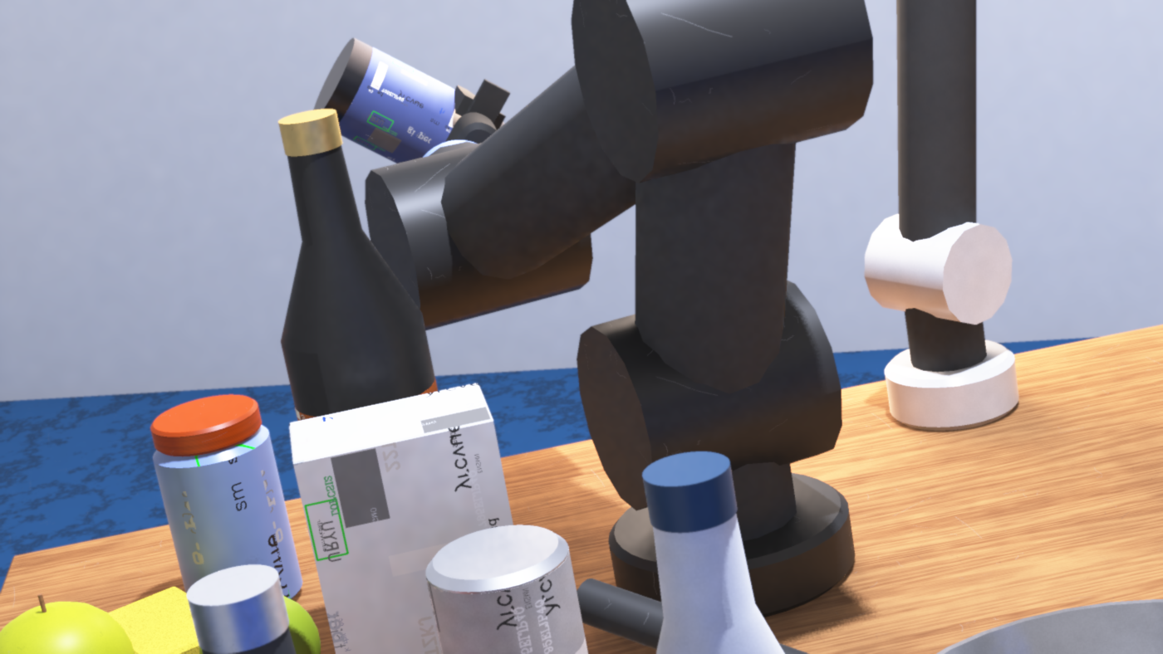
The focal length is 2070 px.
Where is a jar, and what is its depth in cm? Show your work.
Position in the image: (223, 490)
Edge pixels: (167, 517), (282, 491)
Size in the image = √((282 - 167)² + (517 - 491)²) = 118 px
Physical size ≈ 6.8 cm
Distance from the camera = focal length · physical size / size in the image = 2070 · 6.8 / 118 = 119.3 cm
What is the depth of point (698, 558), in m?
0.695
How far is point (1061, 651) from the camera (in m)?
0.955
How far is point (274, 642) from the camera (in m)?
0.667
